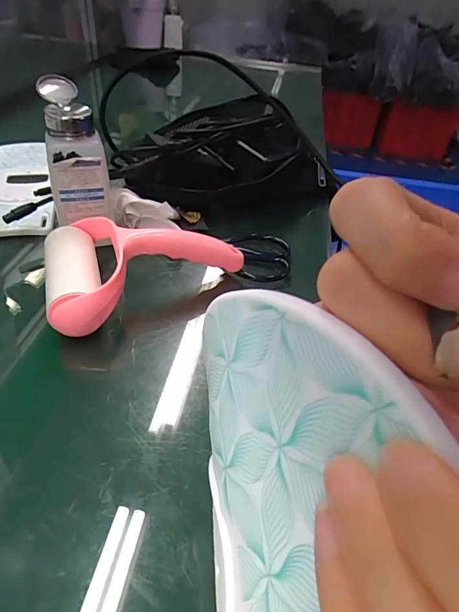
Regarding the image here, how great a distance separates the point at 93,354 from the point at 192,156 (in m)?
0.26

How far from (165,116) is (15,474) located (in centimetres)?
112.6

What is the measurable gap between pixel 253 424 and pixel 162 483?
13.9 cm

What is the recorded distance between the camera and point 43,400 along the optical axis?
0.97 meters

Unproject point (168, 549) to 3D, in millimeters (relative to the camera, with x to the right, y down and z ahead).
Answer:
(-32, 128, 213)

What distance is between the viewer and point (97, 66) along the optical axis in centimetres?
104.4

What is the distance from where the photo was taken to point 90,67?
105.0 cm

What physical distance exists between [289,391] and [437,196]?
0.82m

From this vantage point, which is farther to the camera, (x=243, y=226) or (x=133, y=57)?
(x=133, y=57)

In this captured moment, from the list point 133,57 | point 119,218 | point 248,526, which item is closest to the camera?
point 248,526

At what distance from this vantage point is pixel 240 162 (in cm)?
48.8

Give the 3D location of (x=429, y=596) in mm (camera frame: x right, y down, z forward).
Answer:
(30, 43, 60)

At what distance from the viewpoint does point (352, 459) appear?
0.09m

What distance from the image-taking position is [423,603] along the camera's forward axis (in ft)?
0.20

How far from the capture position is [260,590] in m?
0.12

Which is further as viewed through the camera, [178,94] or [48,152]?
[178,94]

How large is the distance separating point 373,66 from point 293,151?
2.42 m

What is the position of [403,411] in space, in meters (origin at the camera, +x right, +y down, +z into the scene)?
(0.035, 0.021, 0.082)

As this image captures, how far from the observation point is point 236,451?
0.448 feet

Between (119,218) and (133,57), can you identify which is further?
(133,57)

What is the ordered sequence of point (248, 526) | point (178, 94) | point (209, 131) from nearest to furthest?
point (248, 526)
point (209, 131)
point (178, 94)

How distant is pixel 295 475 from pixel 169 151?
15.35 inches

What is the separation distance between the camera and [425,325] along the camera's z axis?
0.305 feet
